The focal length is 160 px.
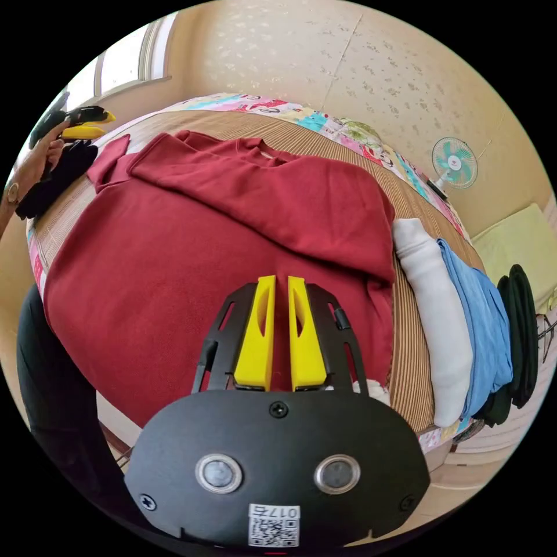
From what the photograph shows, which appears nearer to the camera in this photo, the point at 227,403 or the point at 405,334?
the point at 227,403

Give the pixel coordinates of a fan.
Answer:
(455, 162)

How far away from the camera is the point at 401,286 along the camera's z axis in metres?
0.194

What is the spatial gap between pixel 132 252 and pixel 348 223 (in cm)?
22.4

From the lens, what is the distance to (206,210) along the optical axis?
0.161 meters

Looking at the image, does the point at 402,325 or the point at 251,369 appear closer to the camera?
the point at 251,369

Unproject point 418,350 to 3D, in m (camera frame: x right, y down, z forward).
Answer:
(0.188, 0.090, 0.159)

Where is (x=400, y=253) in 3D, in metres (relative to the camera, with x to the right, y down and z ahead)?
(0.183, -0.045, 0.200)

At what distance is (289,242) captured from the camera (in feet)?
0.517

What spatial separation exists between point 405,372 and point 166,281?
0.899 feet

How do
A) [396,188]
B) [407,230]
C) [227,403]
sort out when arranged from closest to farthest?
[227,403], [407,230], [396,188]

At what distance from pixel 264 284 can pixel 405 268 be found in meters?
0.213

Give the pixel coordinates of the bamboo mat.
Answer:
(418, 209)

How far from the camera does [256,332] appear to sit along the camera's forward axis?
7.7 centimetres

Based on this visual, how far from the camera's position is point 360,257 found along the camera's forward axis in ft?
0.484

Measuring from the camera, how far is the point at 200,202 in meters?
0.164

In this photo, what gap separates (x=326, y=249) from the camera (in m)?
0.152

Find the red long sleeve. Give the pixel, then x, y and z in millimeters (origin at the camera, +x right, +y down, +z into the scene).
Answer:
[174,261], at (-94, -20, 131)

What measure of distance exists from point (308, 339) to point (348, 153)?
590 millimetres

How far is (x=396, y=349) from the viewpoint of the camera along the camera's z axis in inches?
6.02
